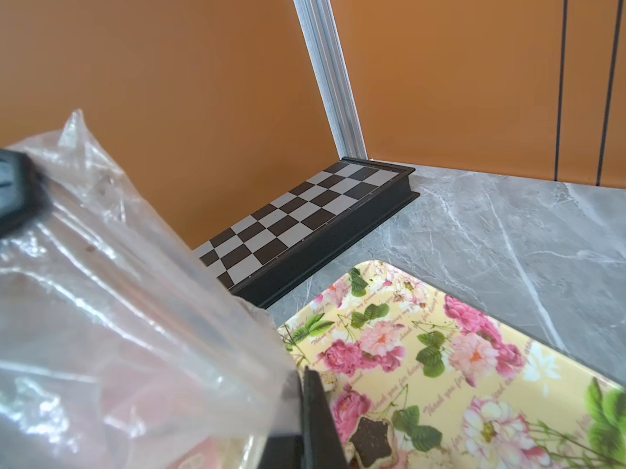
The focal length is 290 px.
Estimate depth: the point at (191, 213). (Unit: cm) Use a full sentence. The z-distance from the camera to the point at (191, 213) is 47.6 centimetres.
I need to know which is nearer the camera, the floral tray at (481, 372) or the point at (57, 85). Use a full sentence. Between the point at (57, 85) and the floral tray at (481, 372), the nearer to the camera turns out to be the floral tray at (481, 372).
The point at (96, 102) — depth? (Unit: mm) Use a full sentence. Looking through the camera, the point at (96, 102) is about 373 millimetres away.
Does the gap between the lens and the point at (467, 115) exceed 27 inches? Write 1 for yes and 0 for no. 0
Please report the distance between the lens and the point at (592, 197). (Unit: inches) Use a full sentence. Looking through the camera, the point at (592, 197) is about 11.5 inches away.
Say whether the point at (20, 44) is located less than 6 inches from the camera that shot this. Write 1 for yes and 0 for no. 0
